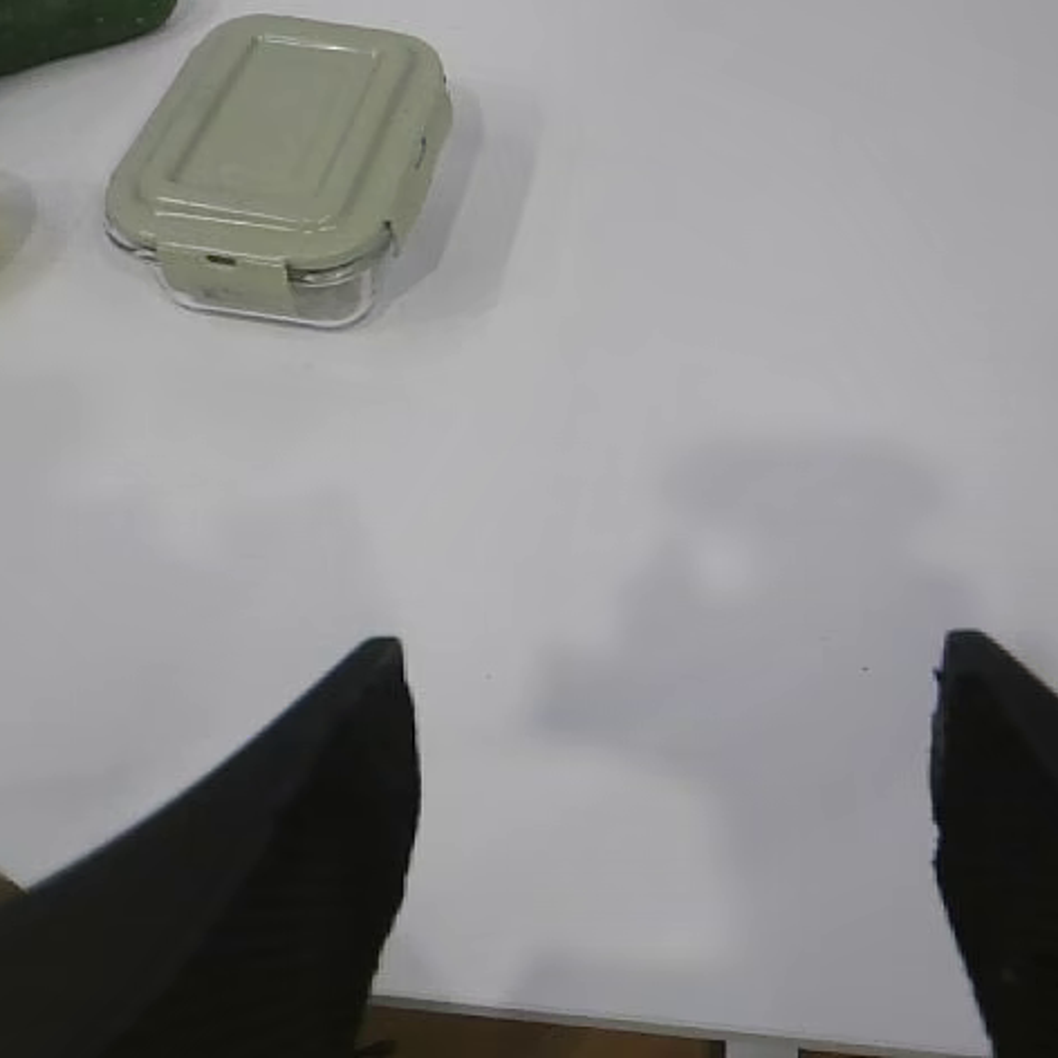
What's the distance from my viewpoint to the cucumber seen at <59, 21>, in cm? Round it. ~51 centimeters.
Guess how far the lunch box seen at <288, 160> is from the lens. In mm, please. ~409 millimeters.
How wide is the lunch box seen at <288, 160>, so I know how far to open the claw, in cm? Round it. ~11 centimeters.
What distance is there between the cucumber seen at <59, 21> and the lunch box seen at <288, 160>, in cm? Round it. ~19 centimeters.
